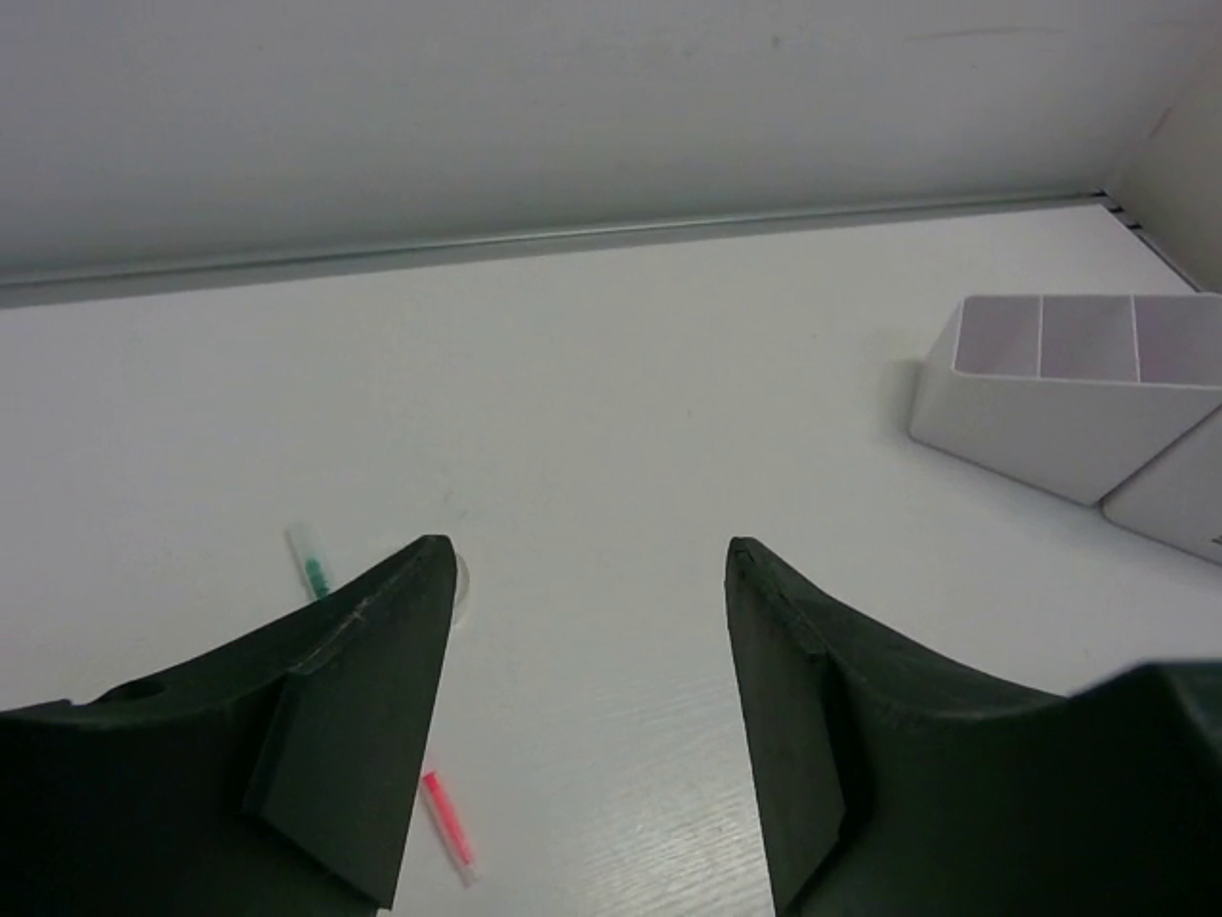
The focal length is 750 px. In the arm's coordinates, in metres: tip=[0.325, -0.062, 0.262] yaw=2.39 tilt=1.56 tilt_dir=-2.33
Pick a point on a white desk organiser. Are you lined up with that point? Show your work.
White desk organiser: at (1058, 392)
Where the gripper would land if lowered vertically: (528, 845)
Offset right in the image: about 0.314 m
Offset up in the image: about 0.250 m
Image right, in the arm's axes = (cos(yaw), sin(yaw)) = (cos(2.39), sin(2.39)) = (-0.731, 0.683)
Image up, in the arm's axes = (-sin(yaw), cos(yaw)) = (-0.683, -0.731)
Move = offset right * image right + offset up * image up = 0.314 * (-0.731, 0.683) + 0.250 * (-0.683, -0.731) = (-0.400, 0.032) m
New position = tip + move = (0.325, -0.062) + (-0.400, 0.032) = (-0.075, -0.030) m
Length of the move = sqrt((-0.400)^2 + 0.032^2) = 0.401 m
Lined up (within 0.02 m)? 0.401 >= 0.02, so no
